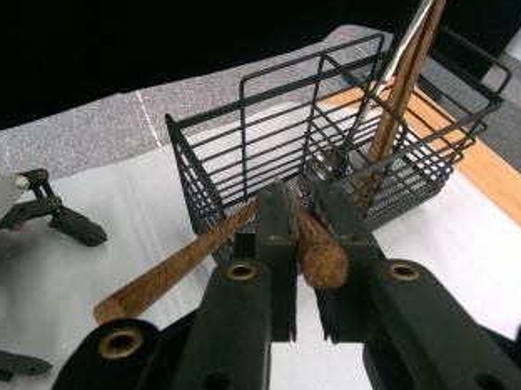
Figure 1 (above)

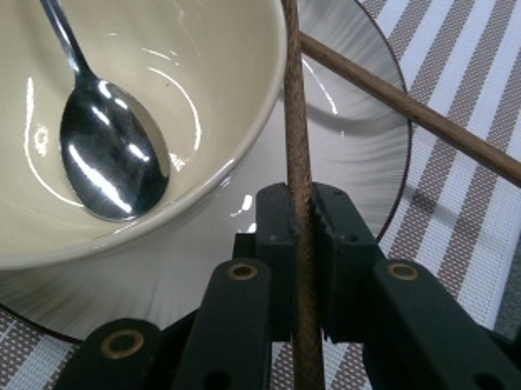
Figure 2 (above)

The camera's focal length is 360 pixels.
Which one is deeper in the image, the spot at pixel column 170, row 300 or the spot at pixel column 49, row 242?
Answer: The spot at pixel column 170, row 300.
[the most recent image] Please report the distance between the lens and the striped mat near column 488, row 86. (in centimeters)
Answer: 19.1cm.
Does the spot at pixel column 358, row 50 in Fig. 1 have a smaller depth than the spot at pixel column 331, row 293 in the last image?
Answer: No.
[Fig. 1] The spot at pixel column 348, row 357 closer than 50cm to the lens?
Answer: Yes.
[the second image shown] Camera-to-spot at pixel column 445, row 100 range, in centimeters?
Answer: 18.5cm.
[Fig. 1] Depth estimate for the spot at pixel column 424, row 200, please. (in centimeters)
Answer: 32.4cm.
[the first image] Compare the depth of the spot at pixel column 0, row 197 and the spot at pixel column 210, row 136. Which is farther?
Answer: The spot at pixel column 210, row 136.
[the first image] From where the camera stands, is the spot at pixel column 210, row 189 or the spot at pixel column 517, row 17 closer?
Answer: The spot at pixel column 210, row 189.
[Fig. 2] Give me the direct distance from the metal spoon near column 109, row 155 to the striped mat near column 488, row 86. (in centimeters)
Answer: 19.2cm.
